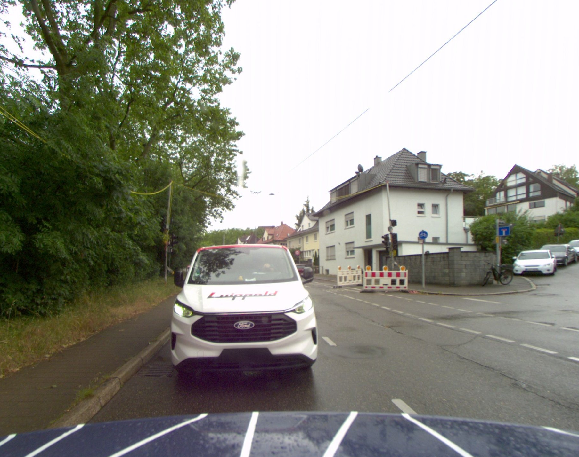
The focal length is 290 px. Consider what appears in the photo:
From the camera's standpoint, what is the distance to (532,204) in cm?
5920

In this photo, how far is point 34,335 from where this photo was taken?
15.6ft

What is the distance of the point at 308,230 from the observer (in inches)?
2159

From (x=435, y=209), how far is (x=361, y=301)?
18.2 metres

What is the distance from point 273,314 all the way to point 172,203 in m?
14.6

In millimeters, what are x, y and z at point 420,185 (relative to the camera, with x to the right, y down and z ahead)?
(10453, -3326, 25970)

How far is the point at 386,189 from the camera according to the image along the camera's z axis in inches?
1003

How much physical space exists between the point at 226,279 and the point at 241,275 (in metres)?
0.33

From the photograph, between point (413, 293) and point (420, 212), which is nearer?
point (413, 293)

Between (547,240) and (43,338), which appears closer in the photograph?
(43,338)

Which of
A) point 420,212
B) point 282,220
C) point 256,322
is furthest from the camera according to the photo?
point 282,220

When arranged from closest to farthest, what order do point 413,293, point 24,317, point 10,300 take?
1. point 10,300
2. point 24,317
3. point 413,293

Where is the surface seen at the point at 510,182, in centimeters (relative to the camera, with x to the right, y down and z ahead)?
(3924, -785, 5941)

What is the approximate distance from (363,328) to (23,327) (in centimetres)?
808

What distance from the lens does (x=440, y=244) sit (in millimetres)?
22287

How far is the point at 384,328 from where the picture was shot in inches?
294

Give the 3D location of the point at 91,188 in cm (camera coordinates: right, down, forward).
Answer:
(-361, -73, 503)

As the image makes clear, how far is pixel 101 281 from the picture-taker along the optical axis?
351 inches

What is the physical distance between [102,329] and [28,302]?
1763 millimetres

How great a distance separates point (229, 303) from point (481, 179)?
294 ft

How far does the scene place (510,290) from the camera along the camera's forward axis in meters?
14.0

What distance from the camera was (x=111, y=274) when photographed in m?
11.1

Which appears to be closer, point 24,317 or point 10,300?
point 10,300
